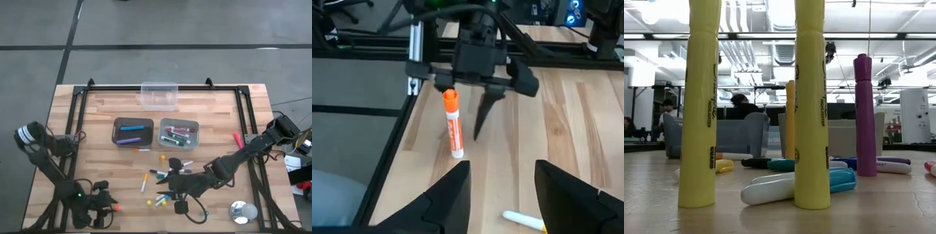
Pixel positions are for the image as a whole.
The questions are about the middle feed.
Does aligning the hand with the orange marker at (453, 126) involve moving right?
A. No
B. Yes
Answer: A
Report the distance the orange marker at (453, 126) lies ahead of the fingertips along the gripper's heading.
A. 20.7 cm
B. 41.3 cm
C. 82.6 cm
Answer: A
